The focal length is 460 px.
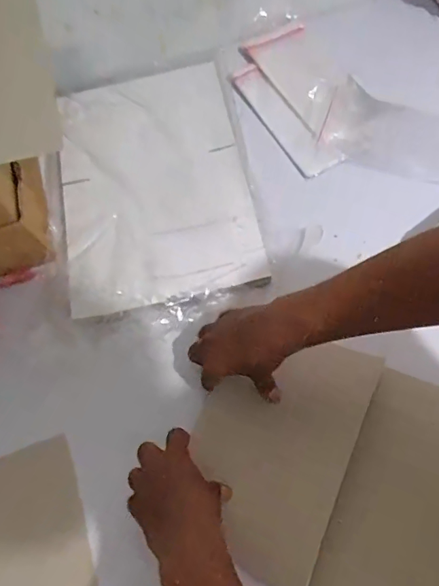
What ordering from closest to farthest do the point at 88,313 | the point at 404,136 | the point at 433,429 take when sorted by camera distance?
1. the point at 433,429
2. the point at 88,313
3. the point at 404,136

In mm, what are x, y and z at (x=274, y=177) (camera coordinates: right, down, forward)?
(71, -150, 593)

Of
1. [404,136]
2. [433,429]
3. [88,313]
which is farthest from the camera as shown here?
[404,136]

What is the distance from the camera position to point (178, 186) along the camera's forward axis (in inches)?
23.22

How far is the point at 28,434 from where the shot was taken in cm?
52.7

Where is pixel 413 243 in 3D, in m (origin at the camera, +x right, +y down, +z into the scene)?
(0.143, -0.036, 0.338)

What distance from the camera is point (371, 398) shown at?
19.50 inches

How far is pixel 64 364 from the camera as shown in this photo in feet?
1.767

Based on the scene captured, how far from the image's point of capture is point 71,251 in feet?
1.790

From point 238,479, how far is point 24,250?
360 mm

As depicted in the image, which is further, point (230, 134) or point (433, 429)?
point (230, 134)

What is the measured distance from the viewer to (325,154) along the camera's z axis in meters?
0.599

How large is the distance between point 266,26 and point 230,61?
0.078m

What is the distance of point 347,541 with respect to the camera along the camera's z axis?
1.465 feet

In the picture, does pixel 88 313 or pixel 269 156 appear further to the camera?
pixel 269 156

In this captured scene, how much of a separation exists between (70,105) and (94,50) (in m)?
0.081

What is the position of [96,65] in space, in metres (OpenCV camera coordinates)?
(-0.173, -0.320, 0.645)

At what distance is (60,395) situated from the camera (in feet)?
1.764

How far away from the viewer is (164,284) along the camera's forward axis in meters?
0.533

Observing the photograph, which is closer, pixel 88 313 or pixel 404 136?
pixel 88 313

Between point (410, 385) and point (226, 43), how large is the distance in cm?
53.2

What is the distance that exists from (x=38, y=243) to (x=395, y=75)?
0.543m

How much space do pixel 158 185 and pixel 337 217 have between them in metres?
0.230
